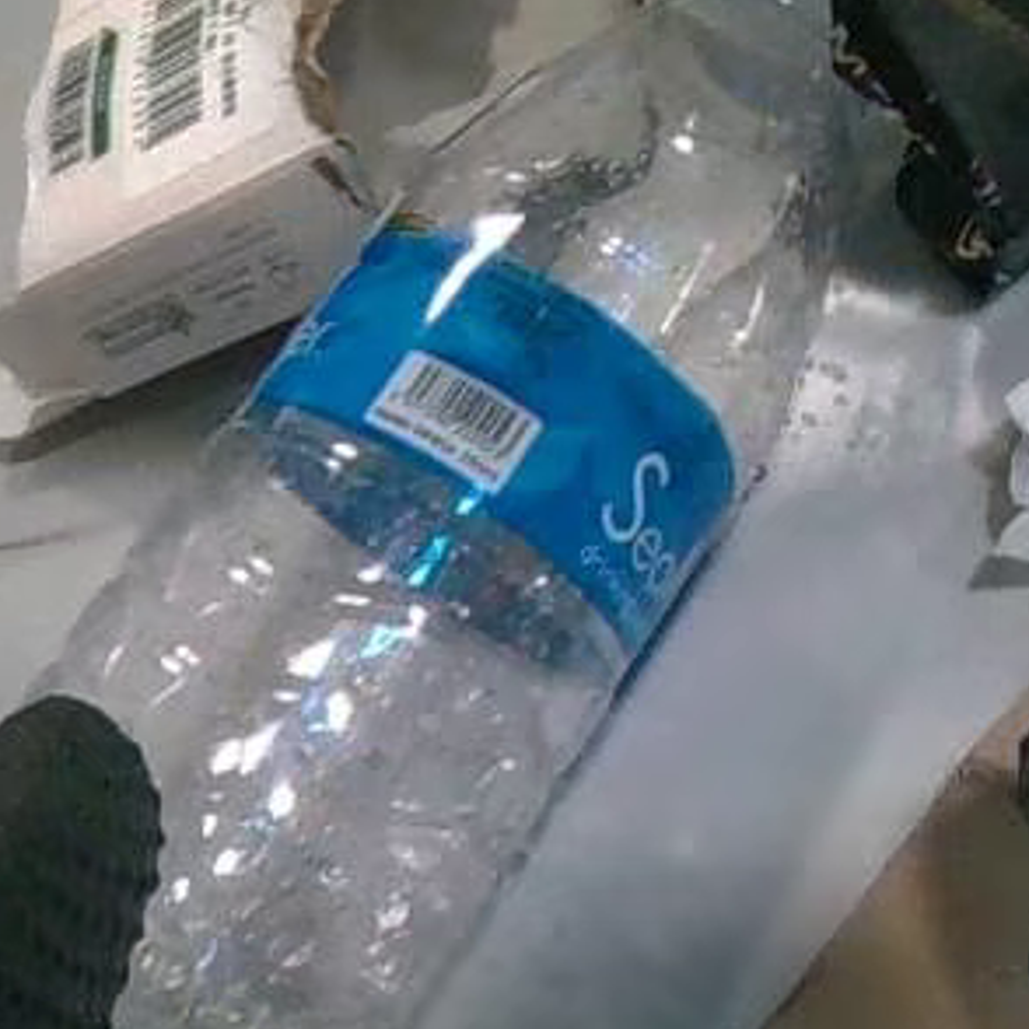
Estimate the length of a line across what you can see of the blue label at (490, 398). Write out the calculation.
Actual size ≈ 4.5 cm
Opposite edges: (332, 295), (709, 542)
Size in the image = sqrt((709 - 332)^2 + (542 - 295)^2) = 451 px
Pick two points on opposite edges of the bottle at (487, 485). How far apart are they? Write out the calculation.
Actual size ≈ 4.6 cm
Opposite edges: (279, 357), (672, 599)
Size in the image = sqrt((672 - 279)^2 + (599 - 357)^2) = 462 px
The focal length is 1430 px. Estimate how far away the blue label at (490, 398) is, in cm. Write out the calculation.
Depth = focal length * actual size / size in the image = 1430 * 4.5 / 451 = 14.3 cm
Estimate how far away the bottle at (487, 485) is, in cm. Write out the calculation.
Depth = focal length * actual size / size in the image = 1430 * 4.6 / 462 = 14.2 cm
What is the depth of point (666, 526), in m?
0.14
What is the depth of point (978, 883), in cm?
12.5
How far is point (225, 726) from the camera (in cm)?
12.7
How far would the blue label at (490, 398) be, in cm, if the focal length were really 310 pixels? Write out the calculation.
Depth = focal length * actual size / size in the image = 310 * 4.5 / 451 = 3.1 cm
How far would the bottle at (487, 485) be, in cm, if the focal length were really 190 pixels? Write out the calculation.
Depth = focal length * actual size / size in the image = 190 * 4.6 / 462 = 1.9 cm
